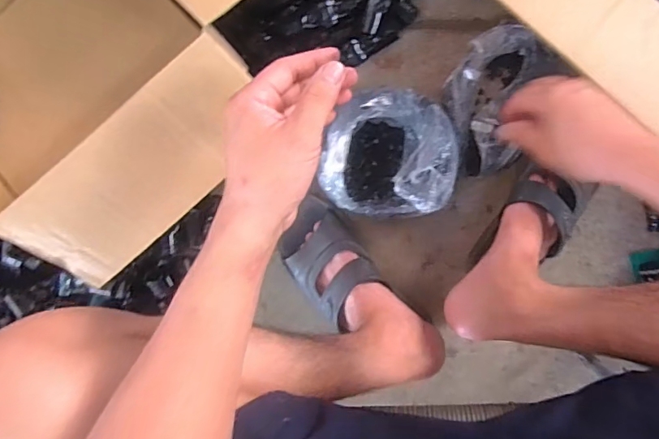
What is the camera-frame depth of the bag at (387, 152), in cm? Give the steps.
Opposite edges: (320, 154), (459, 153)
Physical size across the line of sight ≈ 17.5 cm
Apparent size = √((459 − 320)² + (154 − 153)²) = 139 px
Focal length ≈ 470 px
Depth = focal length × physical size / apparent size = 470 × 17.5 / 139 = 59.2 cm
